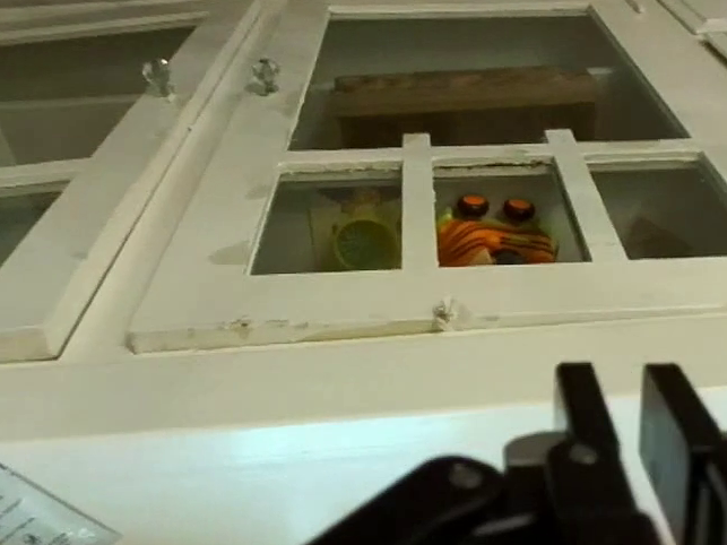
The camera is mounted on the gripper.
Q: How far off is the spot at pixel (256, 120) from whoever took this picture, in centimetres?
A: ~83.2 centimeters
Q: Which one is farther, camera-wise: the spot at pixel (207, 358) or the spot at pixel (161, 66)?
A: the spot at pixel (161, 66)
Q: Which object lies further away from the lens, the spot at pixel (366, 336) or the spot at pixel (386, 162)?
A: the spot at pixel (386, 162)
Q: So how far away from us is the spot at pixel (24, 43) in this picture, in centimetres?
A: ~125.0 centimeters
